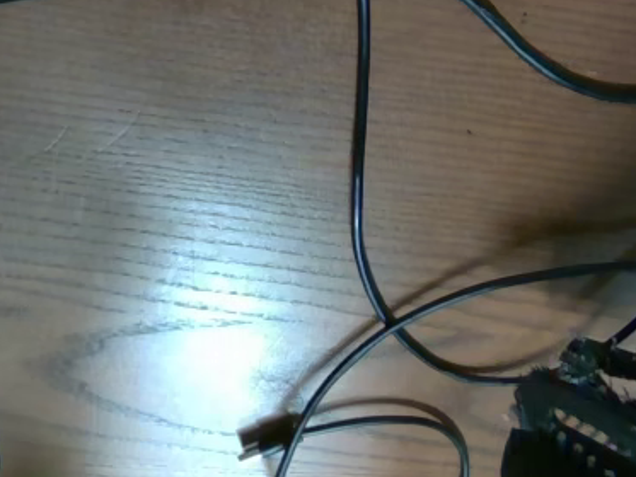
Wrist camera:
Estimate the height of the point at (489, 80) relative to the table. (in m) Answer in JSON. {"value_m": 0.000}
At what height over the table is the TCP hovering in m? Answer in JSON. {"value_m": 0.150}
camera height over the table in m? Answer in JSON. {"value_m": 0.219}
